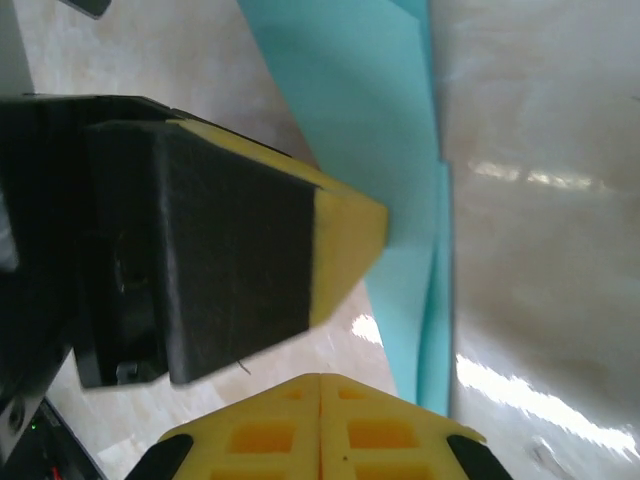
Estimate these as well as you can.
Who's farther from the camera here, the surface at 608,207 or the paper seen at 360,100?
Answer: the paper seen at 360,100
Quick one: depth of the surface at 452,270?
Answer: roughly 4.3 inches
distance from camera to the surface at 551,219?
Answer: roughly 3.7 inches
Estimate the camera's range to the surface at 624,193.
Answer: roughly 3.3 inches
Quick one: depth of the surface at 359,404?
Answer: roughly 2.9 inches
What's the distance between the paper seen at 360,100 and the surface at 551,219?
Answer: roughly 2.5 inches
